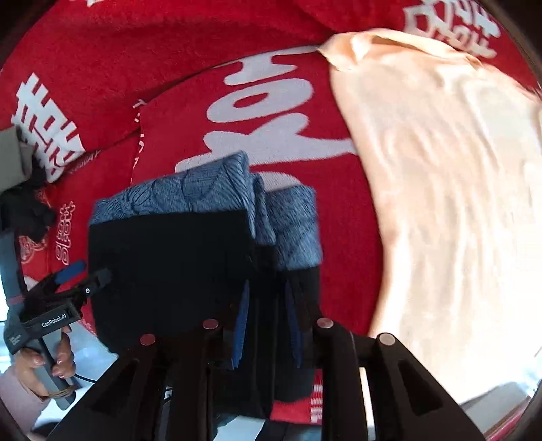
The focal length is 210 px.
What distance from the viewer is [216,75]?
242 millimetres

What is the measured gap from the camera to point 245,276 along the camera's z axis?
0.12 metres

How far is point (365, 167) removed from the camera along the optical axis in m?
0.16

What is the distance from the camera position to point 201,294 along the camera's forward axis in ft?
0.42

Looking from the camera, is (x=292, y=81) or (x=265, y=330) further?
(x=292, y=81)

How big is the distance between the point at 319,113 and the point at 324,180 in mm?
79

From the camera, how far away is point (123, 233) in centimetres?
16.1

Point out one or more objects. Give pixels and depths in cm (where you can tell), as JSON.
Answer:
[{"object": "pants", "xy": [169, 265], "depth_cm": 13.9}, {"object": "cream garment", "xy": [441, 203], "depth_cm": 13.1}, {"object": "red cover", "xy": [203, 50]}]

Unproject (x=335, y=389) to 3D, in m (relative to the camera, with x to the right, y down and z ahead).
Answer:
(0.021, 0.047, 0.046)

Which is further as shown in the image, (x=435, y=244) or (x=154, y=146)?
(x=154, y=146)

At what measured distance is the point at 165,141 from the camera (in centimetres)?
27.5

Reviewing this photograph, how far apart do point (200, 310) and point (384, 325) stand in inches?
5.53

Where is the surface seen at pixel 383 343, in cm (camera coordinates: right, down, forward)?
(4.5, 4.3, 6.3)

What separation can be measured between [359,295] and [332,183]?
0.09 metres

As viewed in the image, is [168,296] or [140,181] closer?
[168,296]

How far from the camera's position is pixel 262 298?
0.12 m

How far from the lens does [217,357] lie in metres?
0.07
